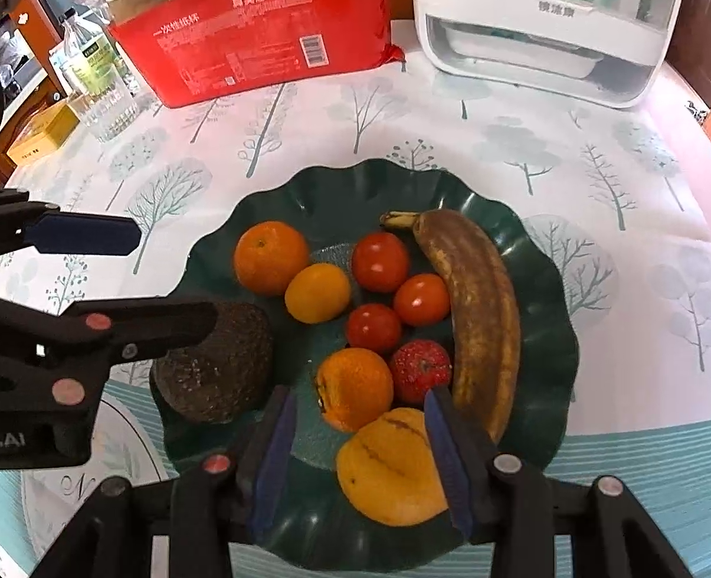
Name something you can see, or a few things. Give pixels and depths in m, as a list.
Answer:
- yellow striped fruit [395,467]: 0.125 m

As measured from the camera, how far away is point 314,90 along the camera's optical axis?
333mm

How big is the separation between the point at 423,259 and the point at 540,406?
11.0 cm

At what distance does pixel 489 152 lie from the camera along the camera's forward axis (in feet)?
0.855

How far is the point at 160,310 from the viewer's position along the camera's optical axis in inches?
3.96

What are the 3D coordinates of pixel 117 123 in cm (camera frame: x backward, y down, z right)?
(-37.7, -22.8, -32.6)

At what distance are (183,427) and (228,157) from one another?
9.27 inches

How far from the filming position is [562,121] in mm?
271

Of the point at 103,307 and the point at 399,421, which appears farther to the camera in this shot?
the point at 399,421

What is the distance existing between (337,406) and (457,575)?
4.65 inches

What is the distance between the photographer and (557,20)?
0.673 feet

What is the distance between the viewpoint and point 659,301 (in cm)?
18.6

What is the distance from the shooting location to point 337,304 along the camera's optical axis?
19.1 cm

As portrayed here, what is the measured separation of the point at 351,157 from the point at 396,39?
23.0cm

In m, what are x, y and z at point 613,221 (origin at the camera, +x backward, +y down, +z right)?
(-0.218, -0.053, 0.195)

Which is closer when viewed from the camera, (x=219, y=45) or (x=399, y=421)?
(x=399, y=421)

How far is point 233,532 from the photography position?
6.1 centimetres

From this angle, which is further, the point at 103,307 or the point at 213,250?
the point at 213,250
